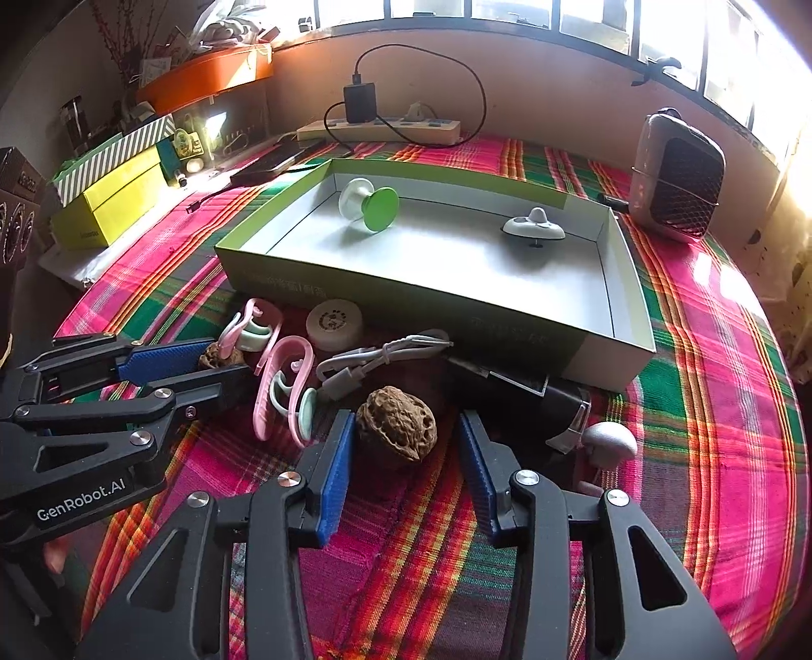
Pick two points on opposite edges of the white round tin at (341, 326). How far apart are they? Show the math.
Actual size ≈ 2.7 cm
Opposite edges: (306, 326), (363, 326)
Apparent size = 363 - 306 = 57 px
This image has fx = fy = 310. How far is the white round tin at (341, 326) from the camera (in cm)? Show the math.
Distance = focal length · actual size / apparent size = 310 · 2.7 / 57 = 14.7 cm
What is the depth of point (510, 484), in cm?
7.3
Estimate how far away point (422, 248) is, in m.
0.203
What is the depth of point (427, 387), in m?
0.131
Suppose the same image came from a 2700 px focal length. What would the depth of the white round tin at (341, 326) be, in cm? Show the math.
Distance = focal length · actual size / apparent size = 2700 · 2.7 / 57 = 127.9 cm
